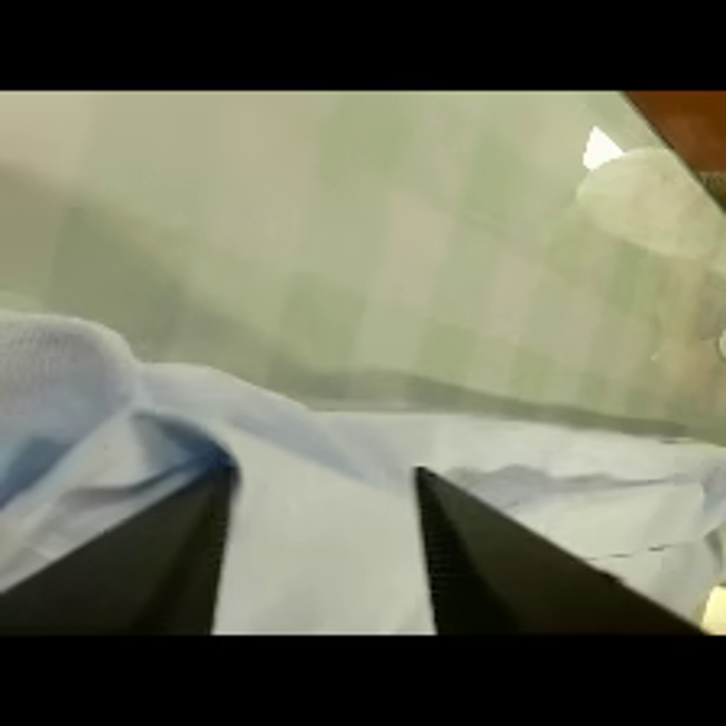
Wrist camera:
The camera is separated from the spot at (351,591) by 12.3 inches.
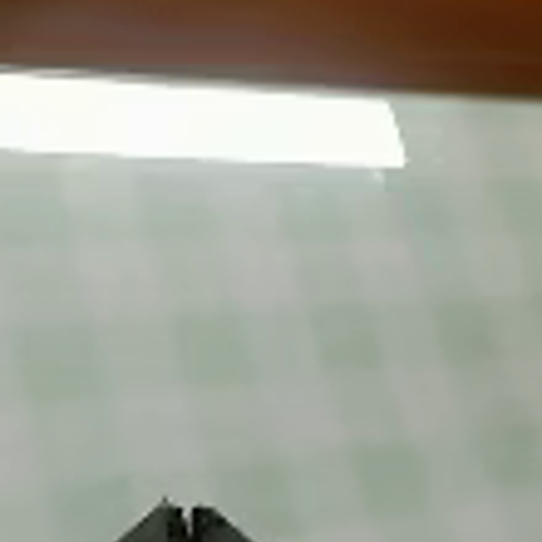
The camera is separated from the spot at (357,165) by 25.6 inches.
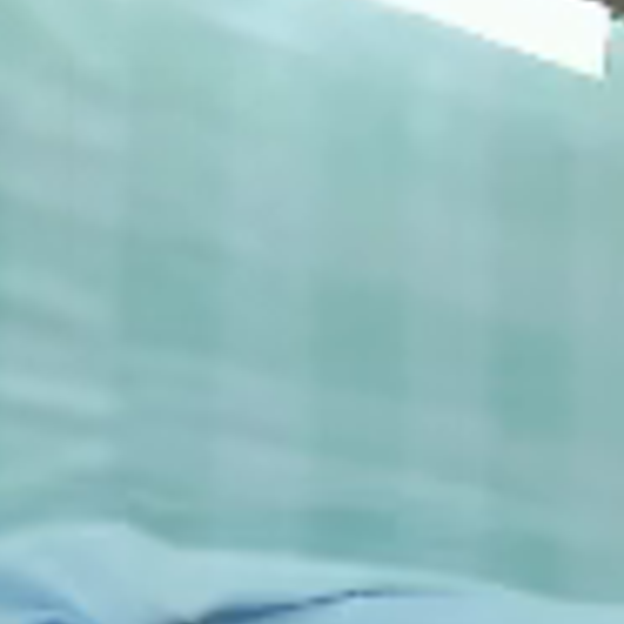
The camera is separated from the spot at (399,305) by 22.6 inches.
